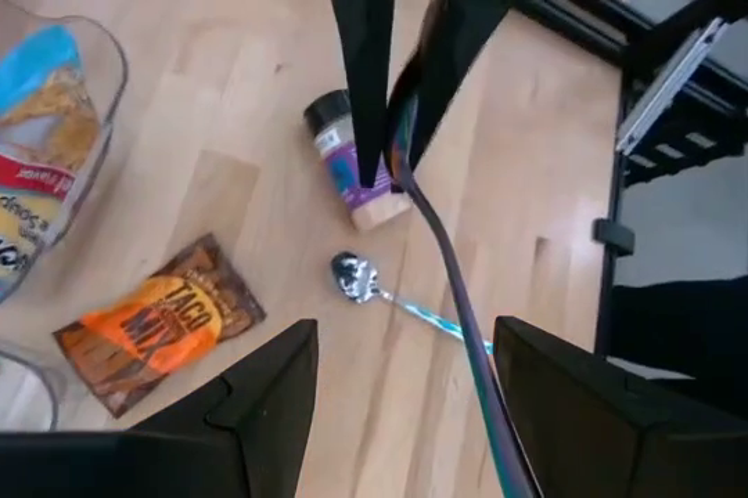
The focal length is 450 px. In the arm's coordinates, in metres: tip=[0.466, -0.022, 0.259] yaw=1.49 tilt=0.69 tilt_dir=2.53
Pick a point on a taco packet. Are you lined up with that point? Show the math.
Taco packet: pixel (161, 321)
Going straight down, the gripper lands at: (247, 350)
Gap right in the picture ≈ -0.062 m
Gap up in the picture ≈ 0.018 m
Picture right, in the arm's axes = (cos(yaw), sin(yaw)) = (cos(1.49), sin(1.49)) = (0.081, 0.997)
Picture up, in the arm's axes = (-sin(yaw), cos(yaw)) = (-0.997, 0.081)
Move = gap right × picture right + gap up × picture up = -0.062 × (0.081, 0.997) + 0.018 × (-0.997, 0.081) = (-0.023, -0.060) m
Goal = tip + move = (0.466, -0.022) + (-0.023, -0.060) = (0.443, -0.082) m
Length of the move = √((-0.023)² + (-0.060)²) = 0.064 m
Lined up (within 0.02 m)? 0.064 ≥ 0.02, so no
